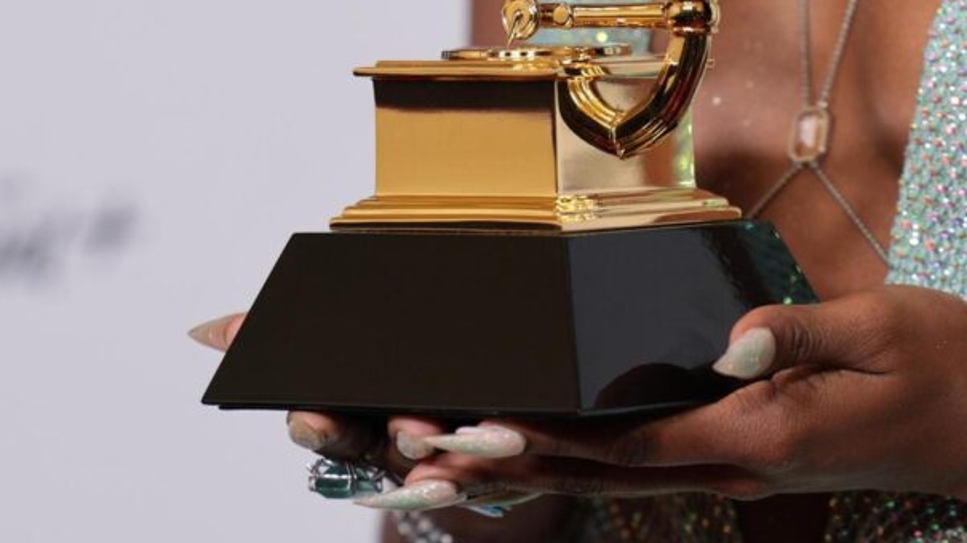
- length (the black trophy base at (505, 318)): 5.4 inches
